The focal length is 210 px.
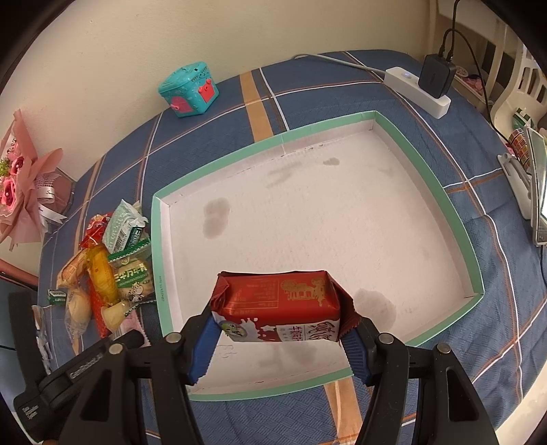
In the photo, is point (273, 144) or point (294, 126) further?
point (294, 126)

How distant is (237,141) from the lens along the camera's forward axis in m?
0.25

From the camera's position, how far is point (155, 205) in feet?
0.72

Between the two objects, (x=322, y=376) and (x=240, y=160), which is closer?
(x=322, y=376)

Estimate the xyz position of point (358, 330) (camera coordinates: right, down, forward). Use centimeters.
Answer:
(3.5, 3.9, 8.0)

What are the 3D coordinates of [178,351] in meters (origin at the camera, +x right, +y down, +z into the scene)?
(-0.039, 0.043, 0.068)

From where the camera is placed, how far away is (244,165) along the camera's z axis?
0.23m

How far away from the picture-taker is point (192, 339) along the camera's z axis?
0.07m

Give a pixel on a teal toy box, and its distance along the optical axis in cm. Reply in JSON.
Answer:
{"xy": [188, 90], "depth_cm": 25.5}

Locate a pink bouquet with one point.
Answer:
(21,191)

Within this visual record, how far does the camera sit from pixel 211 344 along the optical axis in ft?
0.28

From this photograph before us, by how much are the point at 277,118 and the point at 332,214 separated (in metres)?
0.16

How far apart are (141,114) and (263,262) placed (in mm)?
462

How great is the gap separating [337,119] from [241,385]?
11.47 inches

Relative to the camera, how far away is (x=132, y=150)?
33.2cm

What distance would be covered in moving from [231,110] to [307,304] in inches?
12.52

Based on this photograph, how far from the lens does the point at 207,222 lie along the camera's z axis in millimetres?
223

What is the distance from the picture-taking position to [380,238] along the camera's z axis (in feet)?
0.58

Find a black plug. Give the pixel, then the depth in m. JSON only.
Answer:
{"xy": [424, 88], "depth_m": 0.192}

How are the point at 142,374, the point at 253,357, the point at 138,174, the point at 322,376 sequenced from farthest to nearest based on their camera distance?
the point at 138,174 > the point at 253,357 > the point at 322,376 > the point at 142,374

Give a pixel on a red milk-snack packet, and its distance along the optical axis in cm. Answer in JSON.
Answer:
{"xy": [277, 308], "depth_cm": 8.6}
